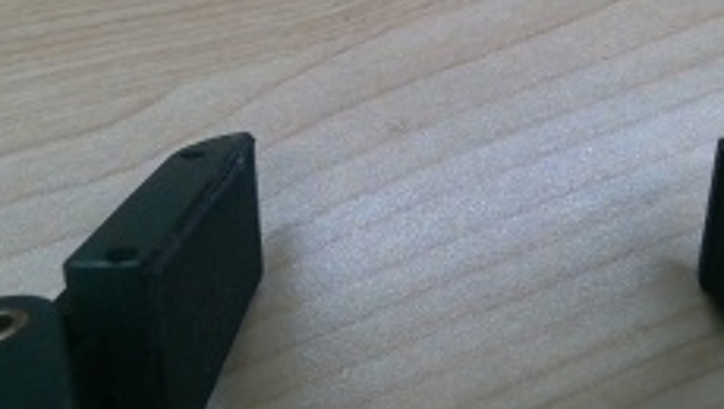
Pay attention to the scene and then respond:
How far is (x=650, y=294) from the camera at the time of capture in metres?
0.104

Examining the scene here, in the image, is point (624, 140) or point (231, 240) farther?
point (624, 140)

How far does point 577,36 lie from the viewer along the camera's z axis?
0.406 feet

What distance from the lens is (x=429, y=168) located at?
0.378 feet

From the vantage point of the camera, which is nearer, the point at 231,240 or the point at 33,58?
the point at 231,240

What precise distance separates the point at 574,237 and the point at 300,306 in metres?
0.045

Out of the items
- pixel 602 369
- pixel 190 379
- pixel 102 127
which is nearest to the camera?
pixel 190 379

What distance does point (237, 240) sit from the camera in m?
0.086

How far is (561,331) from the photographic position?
0.103 m

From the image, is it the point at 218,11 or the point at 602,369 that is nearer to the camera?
the point at 602,369

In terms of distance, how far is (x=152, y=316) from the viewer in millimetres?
64

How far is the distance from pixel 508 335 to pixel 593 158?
0.112 feet

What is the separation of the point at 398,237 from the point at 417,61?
3.5 cm

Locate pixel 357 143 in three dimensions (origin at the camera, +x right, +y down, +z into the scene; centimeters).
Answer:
(-0.1, -1.1, 11.8)

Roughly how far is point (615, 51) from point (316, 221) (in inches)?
2.50

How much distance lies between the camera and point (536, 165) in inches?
4.49

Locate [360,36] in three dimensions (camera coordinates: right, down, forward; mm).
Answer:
(0, -32, 127)

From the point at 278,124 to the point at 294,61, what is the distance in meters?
0.014

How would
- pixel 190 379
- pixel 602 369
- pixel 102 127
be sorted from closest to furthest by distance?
pixel 190 379 → pixel 602 369 → pixel 102 127

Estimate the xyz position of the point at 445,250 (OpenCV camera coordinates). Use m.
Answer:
(0.014, 0.007, 0.110)

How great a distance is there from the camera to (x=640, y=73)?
0.120 metres

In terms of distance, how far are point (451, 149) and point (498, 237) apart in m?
0.018

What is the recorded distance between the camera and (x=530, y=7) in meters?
0.127
